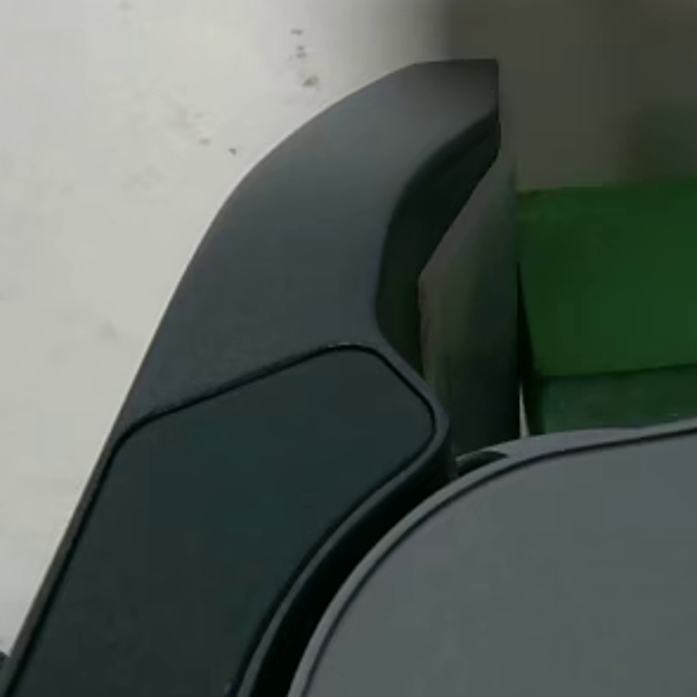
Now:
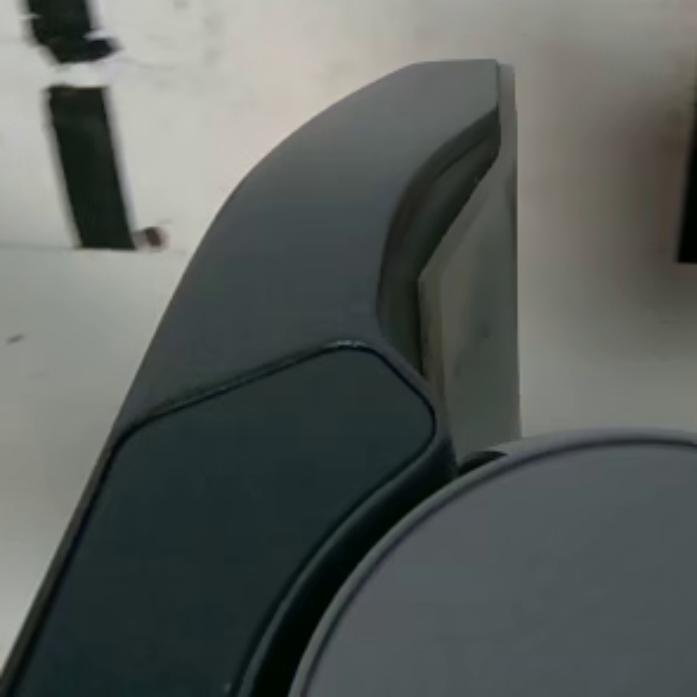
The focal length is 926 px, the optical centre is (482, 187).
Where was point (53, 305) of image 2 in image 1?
out of view
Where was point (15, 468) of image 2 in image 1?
out of view
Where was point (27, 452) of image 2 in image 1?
out of view
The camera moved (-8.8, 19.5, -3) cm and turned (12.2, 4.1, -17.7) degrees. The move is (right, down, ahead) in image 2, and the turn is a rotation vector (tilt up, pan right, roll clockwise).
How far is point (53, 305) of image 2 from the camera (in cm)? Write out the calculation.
Same point in image 1: out of view, so can't triangulate
Depth ≈ 30.4 cm
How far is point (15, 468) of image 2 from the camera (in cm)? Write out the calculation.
Same point in image 1: out of view, so can't triangulate
Depth ≈ 33.8 cm
